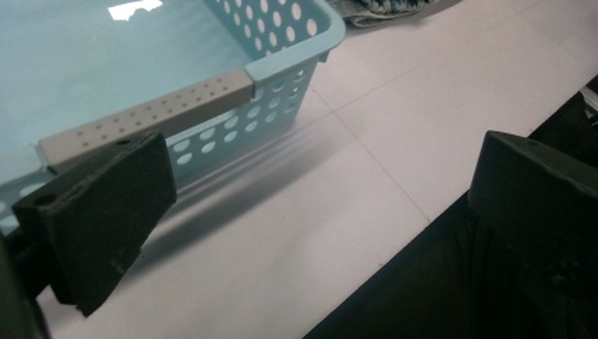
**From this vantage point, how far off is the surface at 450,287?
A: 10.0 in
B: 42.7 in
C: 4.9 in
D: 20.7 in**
A

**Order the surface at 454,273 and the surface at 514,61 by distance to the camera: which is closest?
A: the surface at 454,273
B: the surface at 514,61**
A

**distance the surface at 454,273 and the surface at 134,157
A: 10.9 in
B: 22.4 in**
A

